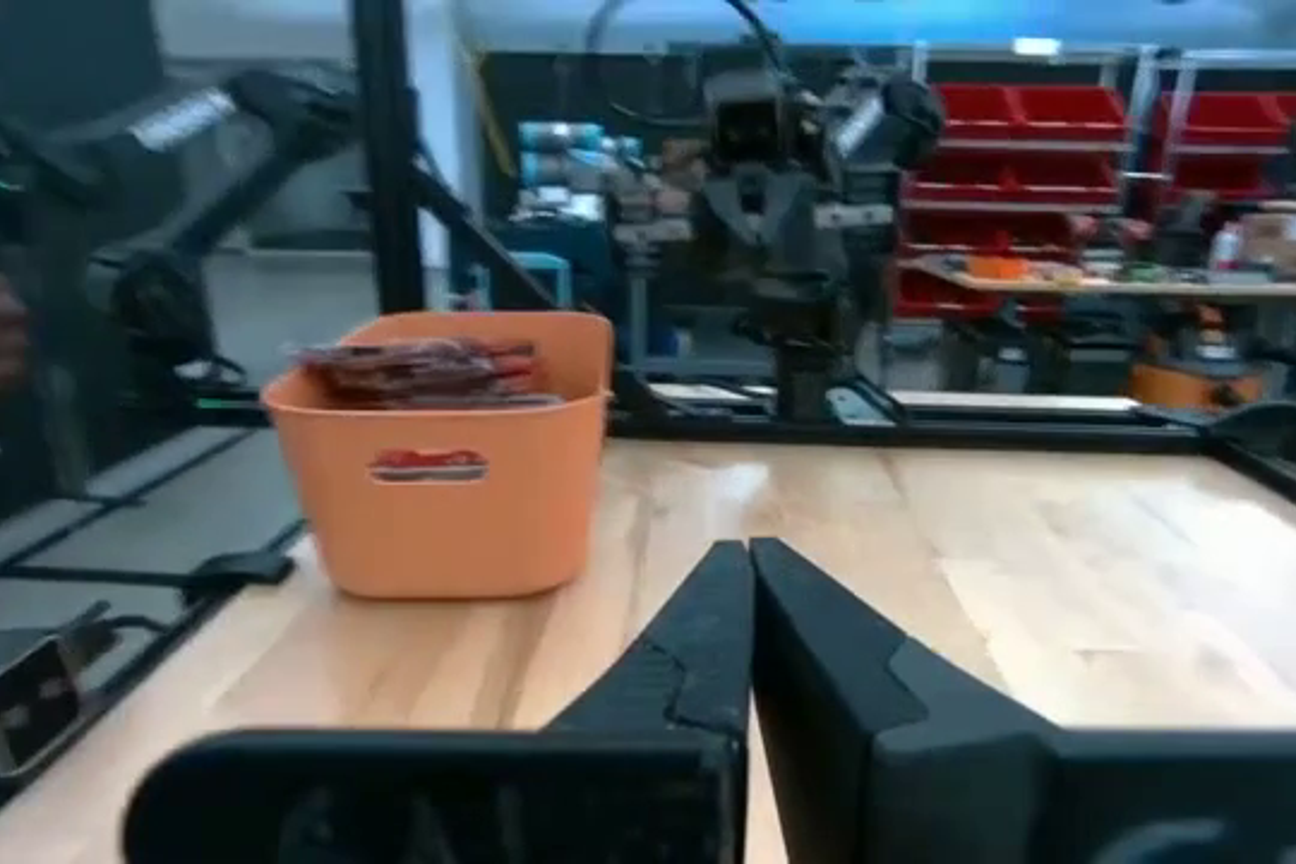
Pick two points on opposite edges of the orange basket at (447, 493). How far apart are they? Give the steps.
Actual span ≈ 16.2 cm
Edges: (286, 456), (598, 456)
Span in pixels = 598 − 286 = 312 px
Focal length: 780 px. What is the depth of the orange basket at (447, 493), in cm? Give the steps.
Depth = focal length × actual span / span in pixels = 780 × 16.2 / 312 = 40.5 cm
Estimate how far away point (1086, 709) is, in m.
0.358
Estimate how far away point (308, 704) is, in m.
0.354
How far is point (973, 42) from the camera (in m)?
3.780
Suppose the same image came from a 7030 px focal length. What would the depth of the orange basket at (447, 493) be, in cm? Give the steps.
Depth = focal length × actual span / span in pixels = 7030 × 16.2 / 312 = 365.0 cm
